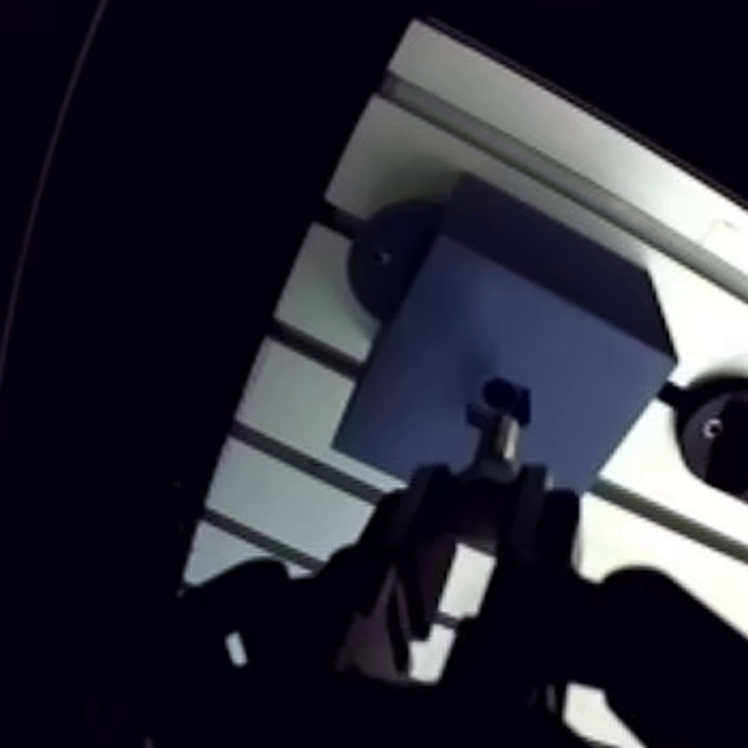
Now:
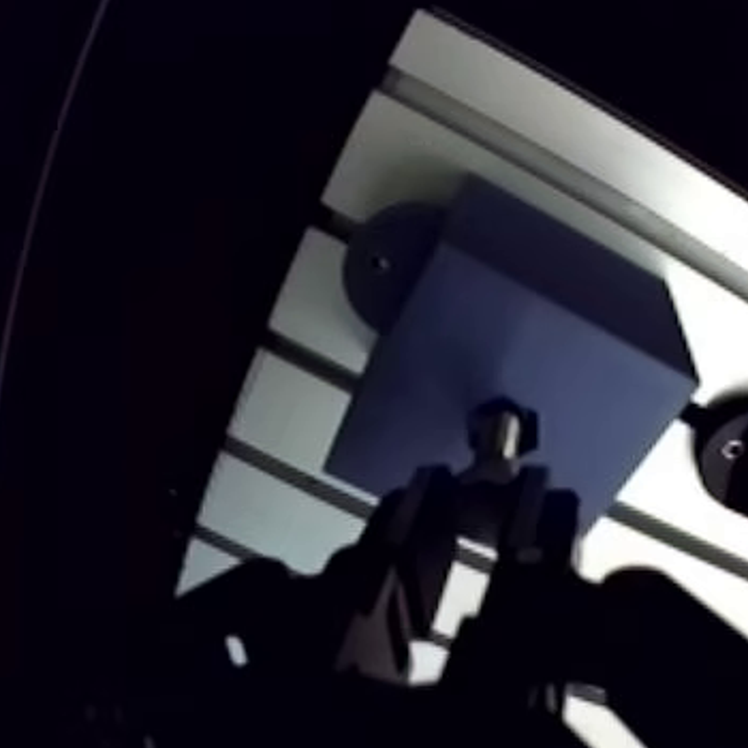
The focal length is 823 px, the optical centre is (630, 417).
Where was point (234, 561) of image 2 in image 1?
[241, 548]
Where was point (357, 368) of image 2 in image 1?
[361, 356]
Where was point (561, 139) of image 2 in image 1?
[549, 141]
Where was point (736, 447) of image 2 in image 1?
[715, 426]
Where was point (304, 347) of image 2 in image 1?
[308, 336]
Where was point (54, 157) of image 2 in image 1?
[52, 156]
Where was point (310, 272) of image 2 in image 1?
[315, 266]
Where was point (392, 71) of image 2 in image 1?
[390, 77]
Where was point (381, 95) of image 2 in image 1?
[380, 99]
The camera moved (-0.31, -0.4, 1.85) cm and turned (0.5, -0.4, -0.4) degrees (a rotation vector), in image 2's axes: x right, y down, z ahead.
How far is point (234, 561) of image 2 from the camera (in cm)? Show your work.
Same point in image 1: (241, 548)
Lens distortion: too large to triangulate
Depth ≈ 31.4 cm
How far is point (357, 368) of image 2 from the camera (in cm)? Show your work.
Same point in image 1: (361, 356)
Lens distortion: too large to triangulate
Depth ≈ 27.5 cm
